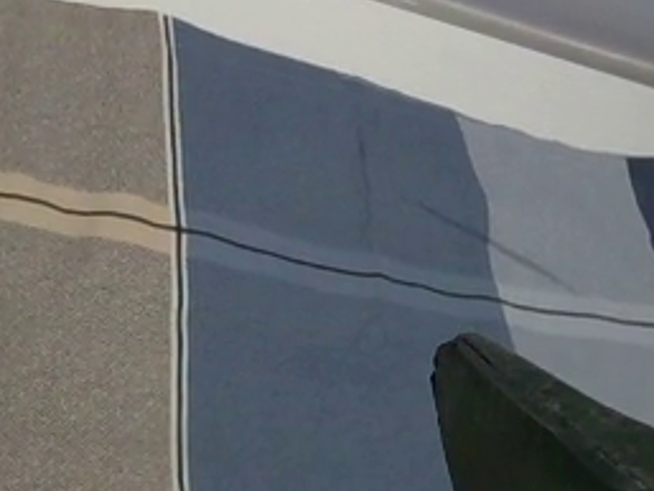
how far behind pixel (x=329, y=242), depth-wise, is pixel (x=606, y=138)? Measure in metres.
0.203 metres

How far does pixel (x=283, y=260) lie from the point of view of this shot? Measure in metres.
0.526 metres

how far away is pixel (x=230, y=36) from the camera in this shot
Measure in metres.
0.608 metres

